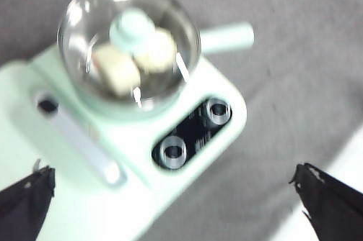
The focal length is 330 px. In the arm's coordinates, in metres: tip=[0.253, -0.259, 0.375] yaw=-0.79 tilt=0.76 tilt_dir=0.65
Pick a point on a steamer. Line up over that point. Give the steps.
Steamer: at (130, 43)
Where the gripper would land: (148, 213)
Error right in the picture ≈ -0.027 m
Error up in the picture ≈ 0.159 m
Picture right, in the arm's axes = (cos(yaw), sin(yaw)) = (cos(-0.79), sin(-0.79)) = (0.704, -0.710)
Picture up, in the arm's axes = (-sin(yaw), cos(yaw)) = (0.710, 0.704)
Move = error right × picture right + error up × picture up = -0.027 × (0.704, -0.710) + 0.159 × (0.710, 0.704) = (0.094, 0.131) m
Goal = tip + move = (0.253, -0.259) + (0.094, 0.131) = (0.347, -0.128) m
Length of the move = √(0.094² + 0.131²) = 0.161 m
Lined up before moving (within 0.02 m)? 0.161 ≥ 0.02, so no
